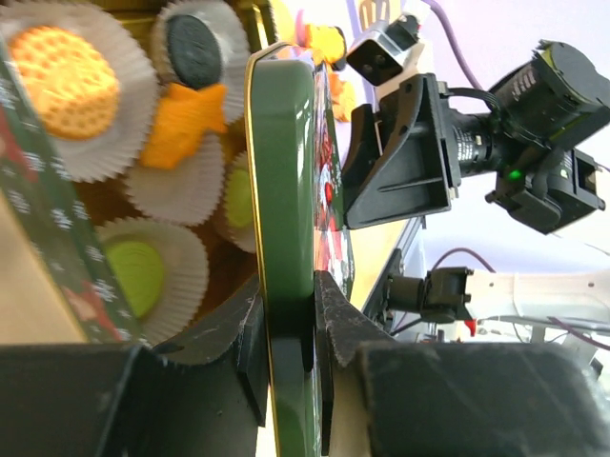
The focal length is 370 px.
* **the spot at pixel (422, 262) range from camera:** 93.8 centimetres
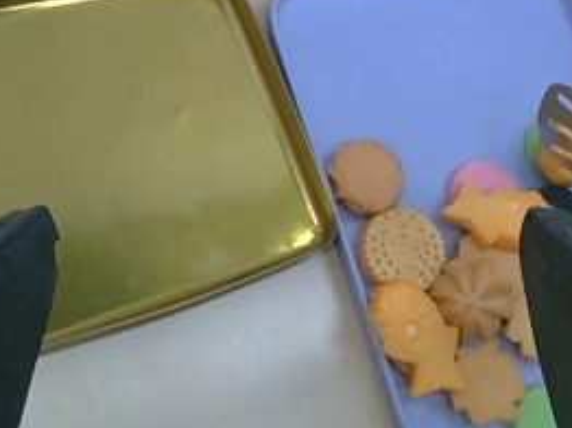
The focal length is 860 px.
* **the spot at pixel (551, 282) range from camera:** 13.4 centimetres
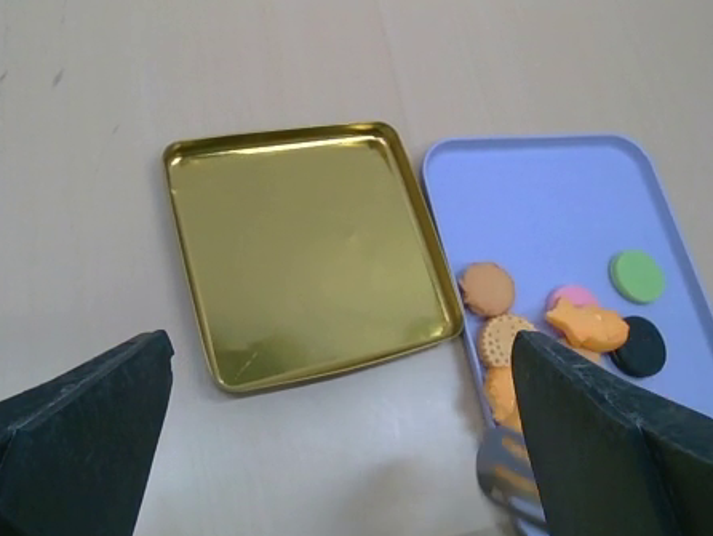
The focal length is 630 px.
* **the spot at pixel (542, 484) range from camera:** 12.7 centimetres
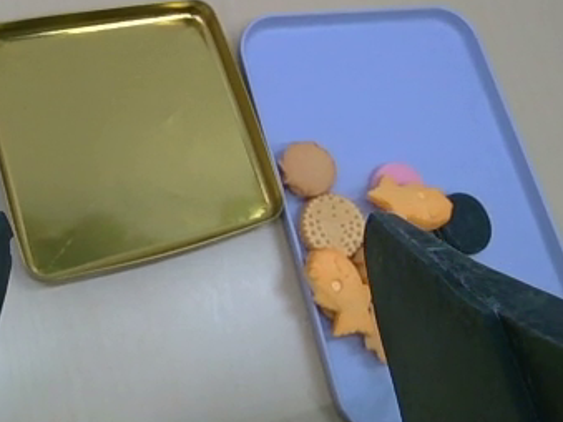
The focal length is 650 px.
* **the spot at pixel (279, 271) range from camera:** 43.8 centimetres
